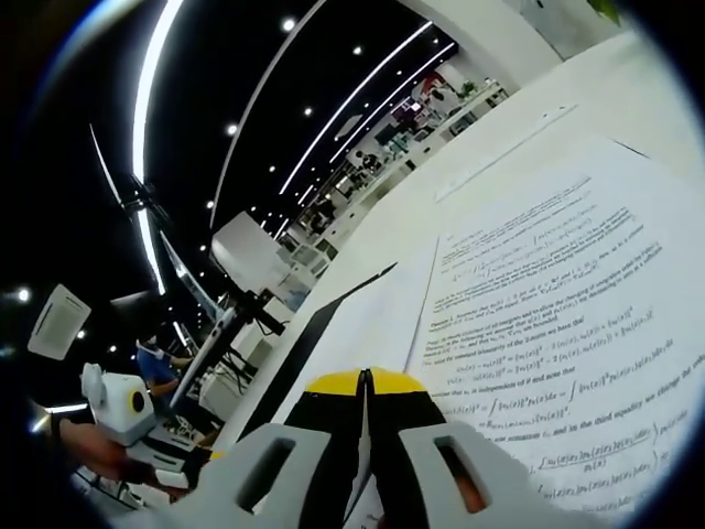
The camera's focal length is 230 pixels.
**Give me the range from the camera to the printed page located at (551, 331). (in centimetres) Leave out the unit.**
7.4

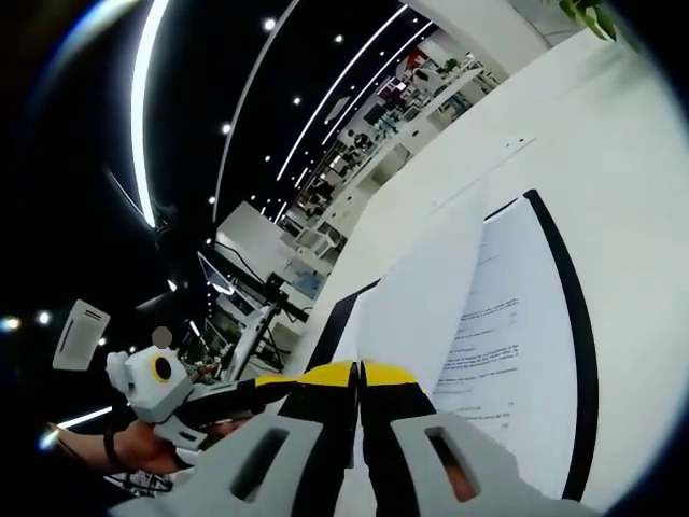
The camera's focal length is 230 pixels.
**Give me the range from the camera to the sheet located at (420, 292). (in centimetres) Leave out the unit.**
27.9

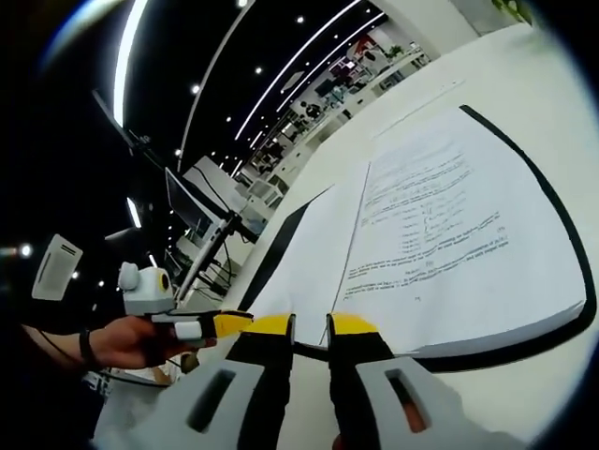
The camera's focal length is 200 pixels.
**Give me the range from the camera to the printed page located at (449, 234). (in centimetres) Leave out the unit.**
11.2

